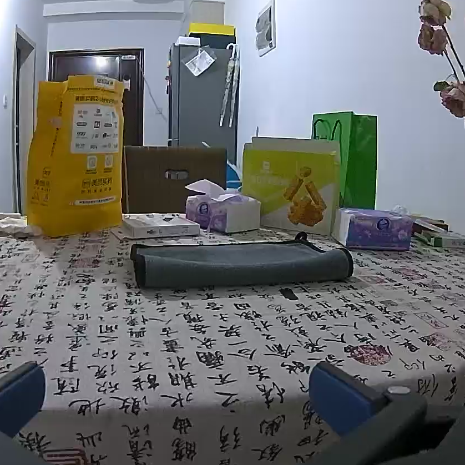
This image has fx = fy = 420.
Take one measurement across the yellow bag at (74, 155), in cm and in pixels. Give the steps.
Physical size ≈ 19.2 cm
Opposite edges: (27, 154), (122, 157)
Size in pixels = √((122 - 27)² + (157 - 154)²) = 95 px
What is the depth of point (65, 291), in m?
0.485
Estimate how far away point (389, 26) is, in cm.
113.5
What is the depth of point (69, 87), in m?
0.702
